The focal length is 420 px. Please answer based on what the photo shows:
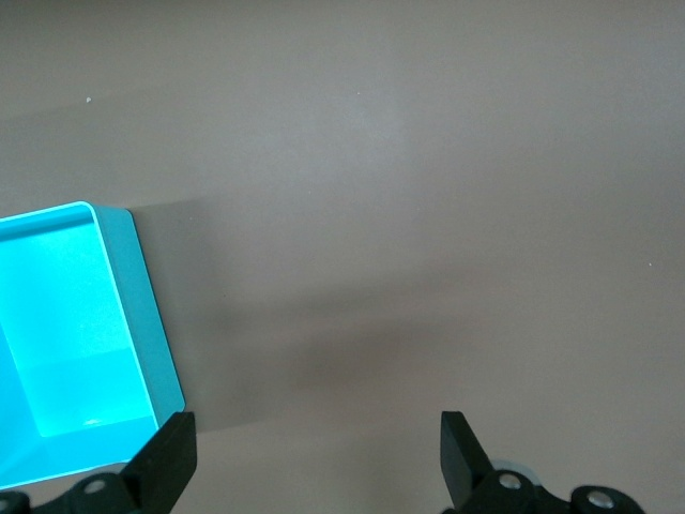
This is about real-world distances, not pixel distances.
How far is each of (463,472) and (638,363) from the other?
25.04 inches

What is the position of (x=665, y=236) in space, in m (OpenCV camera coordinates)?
(0.448, -0.036, 0.576)

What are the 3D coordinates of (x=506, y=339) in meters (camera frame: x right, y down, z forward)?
(0.233, 0.113, 0.598)

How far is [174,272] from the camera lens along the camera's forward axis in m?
0.57

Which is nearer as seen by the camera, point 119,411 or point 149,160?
point 149,160

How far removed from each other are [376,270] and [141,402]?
39.5 centimetres

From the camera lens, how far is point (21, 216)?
0.45 meters

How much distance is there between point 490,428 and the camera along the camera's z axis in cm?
62.2

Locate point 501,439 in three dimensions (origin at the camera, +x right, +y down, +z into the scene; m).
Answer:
(0.236, 0.270, 0.625)

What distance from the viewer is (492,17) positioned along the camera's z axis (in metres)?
0.53

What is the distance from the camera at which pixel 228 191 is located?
1.829ft

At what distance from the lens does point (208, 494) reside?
63.2 cm

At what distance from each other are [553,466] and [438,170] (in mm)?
486

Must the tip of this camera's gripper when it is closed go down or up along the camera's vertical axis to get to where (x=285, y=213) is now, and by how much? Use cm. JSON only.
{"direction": "up", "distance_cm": 12.7}

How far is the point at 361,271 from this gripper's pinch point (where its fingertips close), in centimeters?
41.8

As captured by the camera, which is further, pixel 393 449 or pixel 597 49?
pixel 393 449

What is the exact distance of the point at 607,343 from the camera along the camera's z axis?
23.68 inches

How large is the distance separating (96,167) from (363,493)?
23.93 inches

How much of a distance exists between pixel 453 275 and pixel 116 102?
506 mm

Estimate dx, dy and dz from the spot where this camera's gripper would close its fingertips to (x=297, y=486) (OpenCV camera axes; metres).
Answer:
(-0.065, 0.283, 0.468)

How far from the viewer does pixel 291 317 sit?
1.928 feet

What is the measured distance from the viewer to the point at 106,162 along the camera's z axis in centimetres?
54.9

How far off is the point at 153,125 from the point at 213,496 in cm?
54.9

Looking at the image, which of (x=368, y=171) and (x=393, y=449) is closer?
(x=368, y=171)

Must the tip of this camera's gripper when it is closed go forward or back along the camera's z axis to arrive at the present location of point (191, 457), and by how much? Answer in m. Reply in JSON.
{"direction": "back", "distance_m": 0.019}
